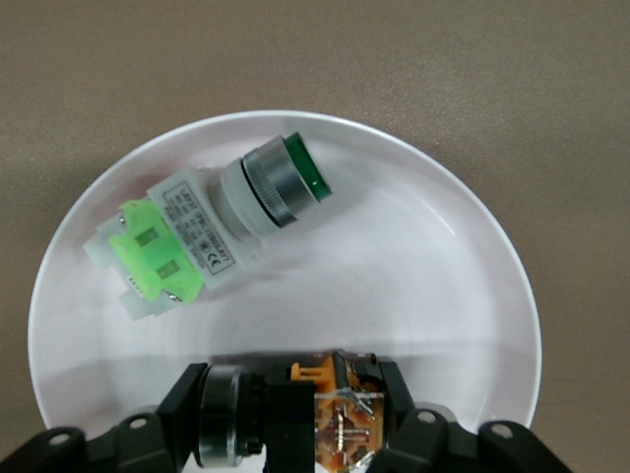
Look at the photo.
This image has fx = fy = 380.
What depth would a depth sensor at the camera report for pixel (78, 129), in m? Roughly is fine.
It's roughly 0.14 m from the lens.

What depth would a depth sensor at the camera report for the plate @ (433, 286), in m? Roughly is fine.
It's roughly 0.14 m from the lens.

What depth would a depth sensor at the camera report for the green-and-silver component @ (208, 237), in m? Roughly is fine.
It's roughly 0.12 m from the lens.

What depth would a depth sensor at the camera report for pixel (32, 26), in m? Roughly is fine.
It's roughly 0.13 m from the lens.

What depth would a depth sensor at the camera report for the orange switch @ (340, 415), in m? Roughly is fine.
It's roughly 0.13 m from the lens.

